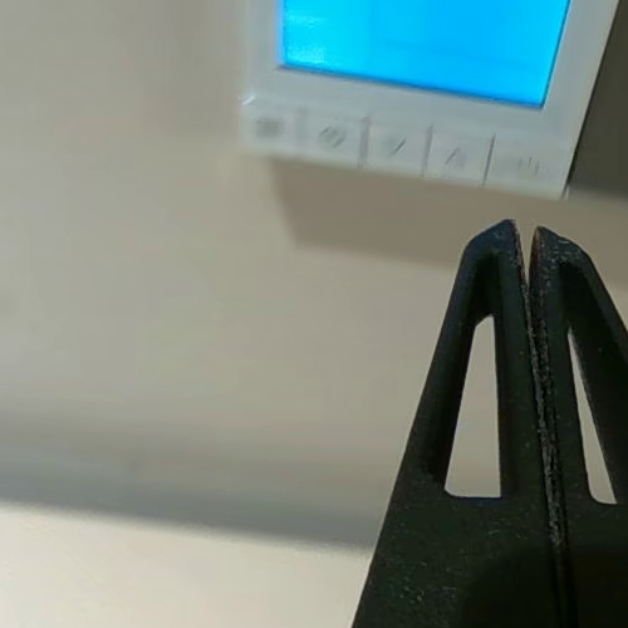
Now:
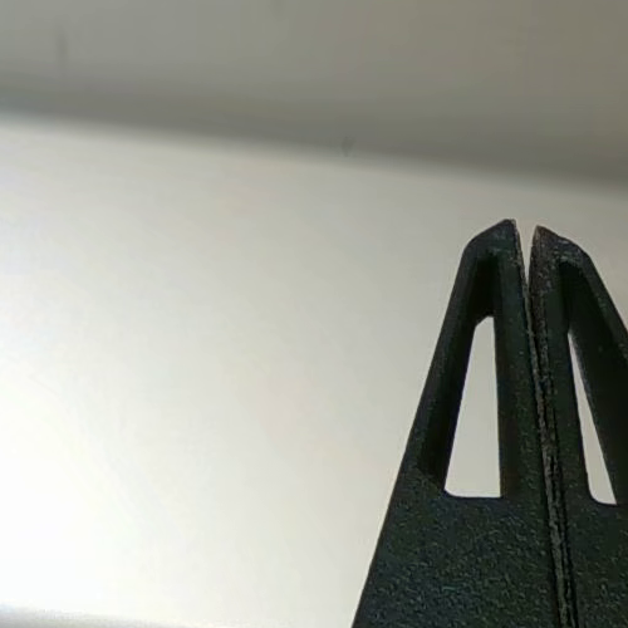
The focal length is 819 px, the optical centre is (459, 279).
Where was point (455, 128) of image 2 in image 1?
[285, 453]
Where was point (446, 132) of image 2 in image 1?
[273, 456]
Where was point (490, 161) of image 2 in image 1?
[336, 494]
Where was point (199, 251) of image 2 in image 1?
out of view
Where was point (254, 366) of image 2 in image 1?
out of view
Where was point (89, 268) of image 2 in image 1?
out of view
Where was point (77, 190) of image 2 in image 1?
out of view
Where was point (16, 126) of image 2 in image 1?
out of view
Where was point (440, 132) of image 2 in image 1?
[264, 455]
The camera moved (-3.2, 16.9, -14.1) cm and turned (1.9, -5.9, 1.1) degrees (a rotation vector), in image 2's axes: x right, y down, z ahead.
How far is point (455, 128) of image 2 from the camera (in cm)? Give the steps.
In image 1: (285, 453)
Lens distortion: small
Corrected for the turn = (285, 453) rotated by (-1.9, 5.9, -1.1) degrees = (374, 481)
Disparity in y = 481 - 128 = 353 px
Pixels from centre = 481 - 279 = 202 px
Depth = (focal length * move down - pixels from centre * move ahead) / disparity = (819 * 16.9 - 202 * (-14.1)) / 353 = (13841.1 - (-2848.2)) / 353 = 16689.3 / 353 = 47.3 cm
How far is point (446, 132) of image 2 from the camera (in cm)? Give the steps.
In image 1: (273, 456)
Lens distortion: small
Corrected for the turn = (273, 456) rotated by (-1.9, 5.9, -1.1) degrees = (363, 484)
Disparity in y = 484 - 132 = 352 px
Pixels from centre = 484 - 279 = 205 px
Depth = (focal length * move down - pixels from centre * move ahead) / disparity = (819 * 16.9 - 205 * (-14.1)) / 352 = (13841.1 - (-2890.5)) / 352 = 16731.6 / 352 = 47.5 cm
